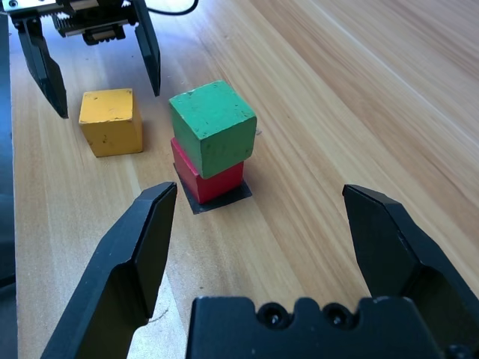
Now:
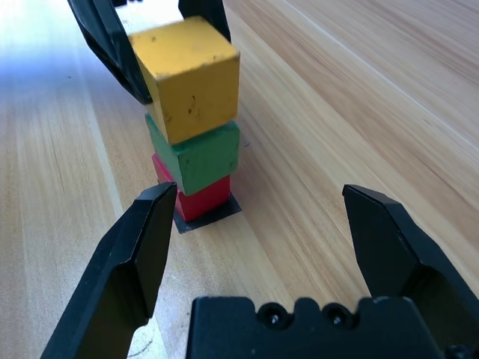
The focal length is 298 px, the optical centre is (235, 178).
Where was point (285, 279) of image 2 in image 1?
[291, 260]
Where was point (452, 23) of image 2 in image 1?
[465, 21]
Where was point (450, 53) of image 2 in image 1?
[461, 52]
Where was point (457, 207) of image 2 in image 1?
[456, 202]
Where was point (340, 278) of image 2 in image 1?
[343, 262]
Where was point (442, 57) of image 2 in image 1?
[453, 56]
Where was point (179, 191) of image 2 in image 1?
[197, 175]
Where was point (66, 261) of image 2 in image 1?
[88, 235]
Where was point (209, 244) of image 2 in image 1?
[221, 226]
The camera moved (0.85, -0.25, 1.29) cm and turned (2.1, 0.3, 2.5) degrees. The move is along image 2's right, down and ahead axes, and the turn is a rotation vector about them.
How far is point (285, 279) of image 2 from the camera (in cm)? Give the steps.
Match in image 1: (291, 260)
Lens distortion: small
Without the rotation = (291, 260) rotated by (-2.1, -0.3, -2.5) degrees = (294, 269)
Parallax in y = 269 - 279 = -10 px
Pixels from centre = 269 - 178 = 91 px
Depth = (focal length * move down - pixels from centre * move ahead) / parallax = (298 * (-0.25) - 91 * 1.29) / (-10) = (-74.5 - 117.39) / (-10) = -191.89 / (-10) = 19.2 cm
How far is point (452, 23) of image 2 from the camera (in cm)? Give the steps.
Match in image 1: (465, 21)
Lens distortion: small
Without the rotation = (465, 21) rotated by (-2.1, -0.3, -2.5) degrees = (452, 26)
Parallax in y = 26 - 23 = 3 px, too small to triangulate
Depth by eye: about 40.8 cm
